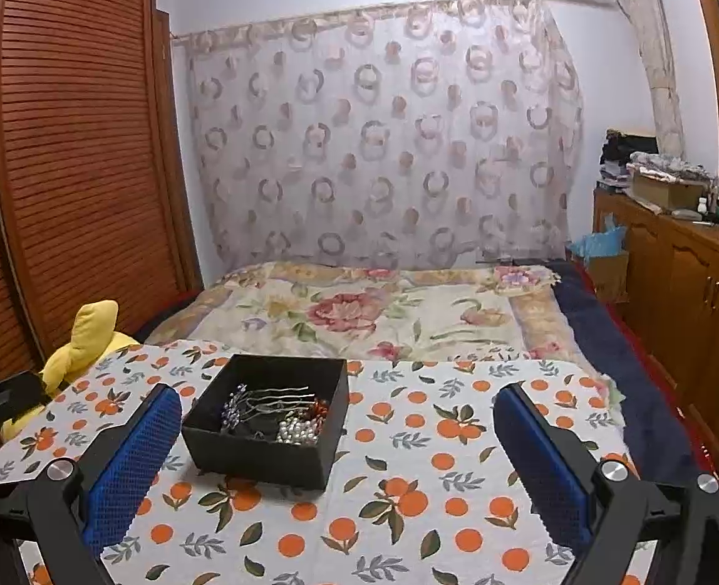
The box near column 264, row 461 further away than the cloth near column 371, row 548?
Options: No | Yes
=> Yes
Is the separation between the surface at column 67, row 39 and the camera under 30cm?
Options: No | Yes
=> No
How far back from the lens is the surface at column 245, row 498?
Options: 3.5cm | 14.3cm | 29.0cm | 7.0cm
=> 29.0cm
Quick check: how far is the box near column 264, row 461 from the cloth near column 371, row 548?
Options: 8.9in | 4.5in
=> 4.5in
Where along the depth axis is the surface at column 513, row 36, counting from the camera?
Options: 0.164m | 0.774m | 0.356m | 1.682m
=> 1.682m
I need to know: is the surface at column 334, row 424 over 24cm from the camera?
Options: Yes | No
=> Yes
